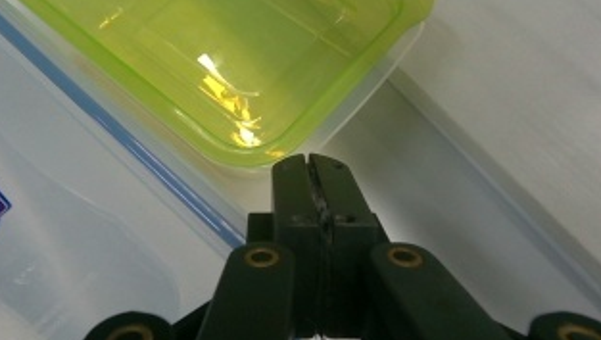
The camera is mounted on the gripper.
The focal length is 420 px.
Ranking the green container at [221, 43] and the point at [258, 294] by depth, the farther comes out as the green container at [221, 43].
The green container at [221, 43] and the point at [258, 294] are 7.0 in apart.
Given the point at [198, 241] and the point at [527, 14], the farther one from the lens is the point at [527, 14].
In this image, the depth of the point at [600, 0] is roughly 8.5 in.
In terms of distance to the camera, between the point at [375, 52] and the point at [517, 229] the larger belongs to the point at [517, 229].
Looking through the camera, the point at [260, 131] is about 7.7 in away.
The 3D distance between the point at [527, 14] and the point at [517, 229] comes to 4.2 in.
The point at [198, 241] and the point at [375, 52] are 4.0 in apart.
